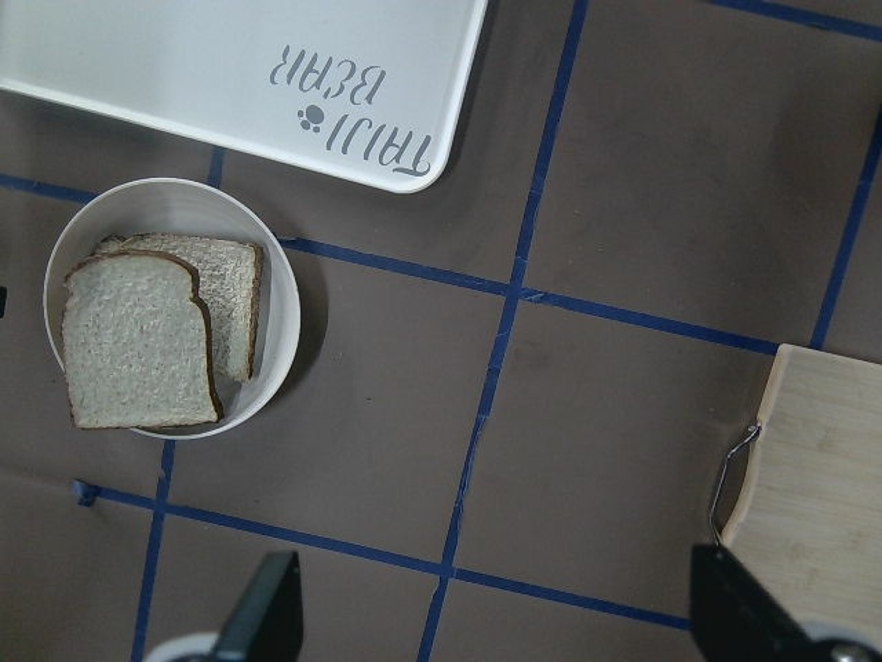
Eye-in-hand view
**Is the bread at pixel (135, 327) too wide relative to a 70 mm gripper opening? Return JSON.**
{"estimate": true}

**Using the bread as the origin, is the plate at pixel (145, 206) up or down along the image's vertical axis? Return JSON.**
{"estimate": "up"}

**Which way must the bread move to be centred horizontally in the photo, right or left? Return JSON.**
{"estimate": "right"}

